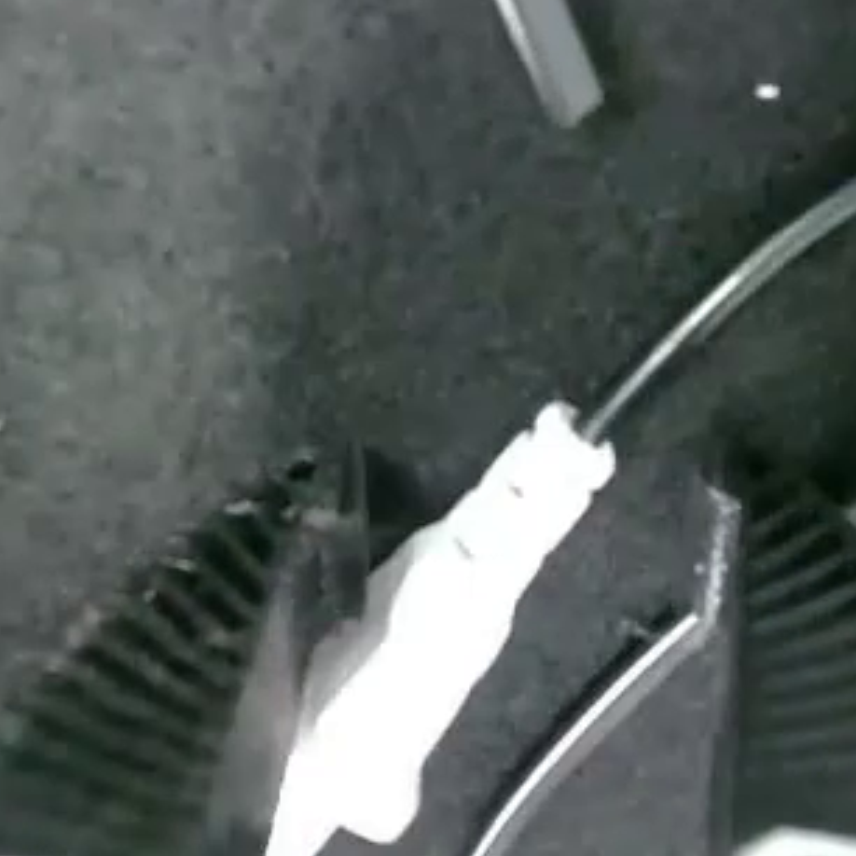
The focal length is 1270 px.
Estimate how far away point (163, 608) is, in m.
0.103
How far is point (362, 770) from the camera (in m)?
0.127
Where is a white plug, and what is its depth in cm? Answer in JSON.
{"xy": [393, 678], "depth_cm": 12.2}
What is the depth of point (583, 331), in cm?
11.1
